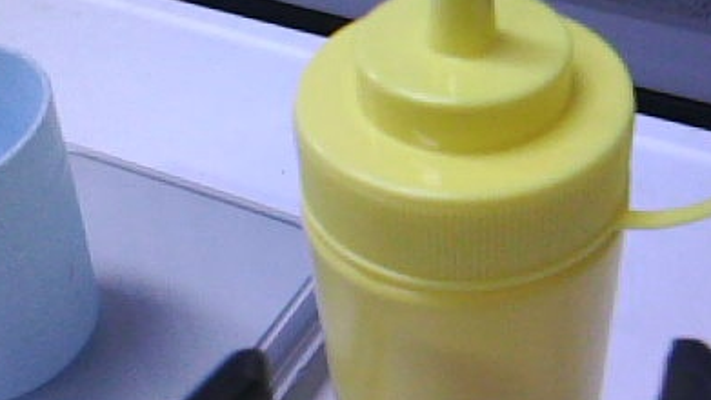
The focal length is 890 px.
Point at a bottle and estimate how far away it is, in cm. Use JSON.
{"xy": [462, 300], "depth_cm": 15.7}
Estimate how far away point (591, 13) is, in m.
0.406
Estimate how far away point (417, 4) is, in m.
0.164
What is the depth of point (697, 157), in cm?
40.1
